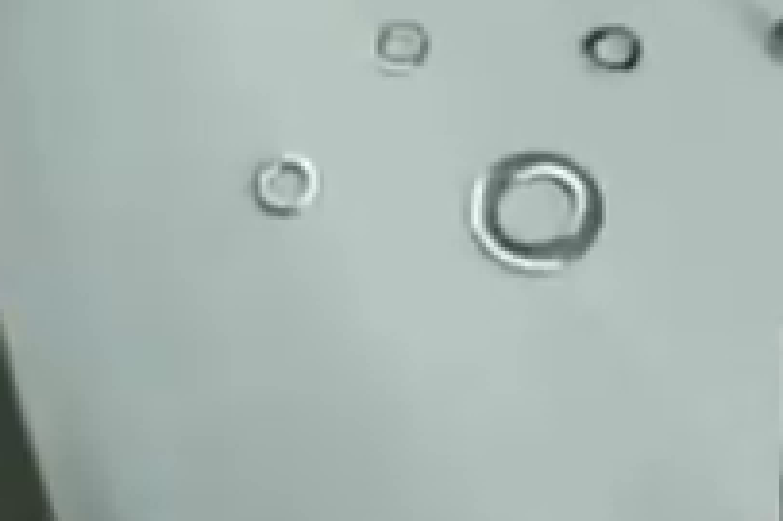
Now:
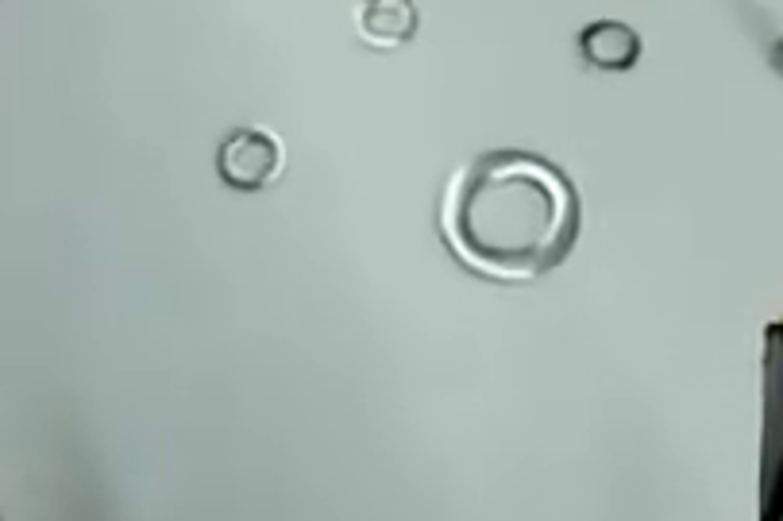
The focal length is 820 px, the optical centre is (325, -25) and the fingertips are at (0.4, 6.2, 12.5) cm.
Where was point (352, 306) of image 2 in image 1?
[393, 311]
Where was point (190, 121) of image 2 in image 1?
[223, 157]
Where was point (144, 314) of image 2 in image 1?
[193, 339]
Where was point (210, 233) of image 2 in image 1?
[251, 258]
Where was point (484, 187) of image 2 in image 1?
[508, 188]
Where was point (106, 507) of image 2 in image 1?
out of view
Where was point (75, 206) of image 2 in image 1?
[117, 244]
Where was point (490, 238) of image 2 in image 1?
[518, 234]
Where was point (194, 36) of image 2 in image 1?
[218, 78]
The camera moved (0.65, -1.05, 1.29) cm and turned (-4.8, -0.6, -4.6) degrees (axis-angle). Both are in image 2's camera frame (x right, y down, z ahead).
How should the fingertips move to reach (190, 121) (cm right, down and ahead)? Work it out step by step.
In image 1: (223, 157)
Lens distortion: small
With the camera's turn undone = (223, 157) rotated by (4.8, 0.6, 4.6) degrees = (222, 78)
Parallax in y = 78 − 121 = -43 px
Pixels from centre = 78 − (-25) = 103 px
Depth = (focal length × move down − pixels from centre × move ahead) / parallax = (820 × (-1.05) − 103 × 1.29) / (-43) = (-861 − 132.87) / (-43) = -993.87 / (-43) = 23.1 cm
Right of the camera = (x − centre x) × depth / focal length = (190 − 325) × 23.1 / 820 = -3.8 cm
Down from the camera = (y − centre y) × depth / focal length = (121 − (-25)) × 23.1 / 820 = 4.1 cm
From the fingertips = (right, down, depth) − fingertips = (-3.8, 4.1, 23.1) − (0.4, 6.2, 12.5) = (-4.2, -2.1, 10.6) cm
Between the fingers? no
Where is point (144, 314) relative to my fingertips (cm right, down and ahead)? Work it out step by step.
In image 1: (193, 339)
Lens distortion: large, but it mostly cancels out here
With the camera's turn undone = (193, 339) rotated by (4.8, 0.6, 4.6) degrees = (181, 248)
Parallax in y = 248 − 314 = -66 px
Pixels from centre = 248 − (-25) = 273 px
Depth = (focal length × move down − pixels from centre × move ahead) / parallax = (820 × (-1.05) − 273 × 1.29) / (-66) = (-861 − 352.17) / (-66) = -1213.17 / (-66) = 18.4 cm
Right of the camera ≈ -4.4 cm
Down from the camera ≈ 8.2 cm
From the fingertips = (right, down, depth) − fingertips = (-4.4, 8.2, 18.4) − (0.4, 6.2, 12.5) = (-4.8, 2.0, 5.9) cm
Between the fingers? no
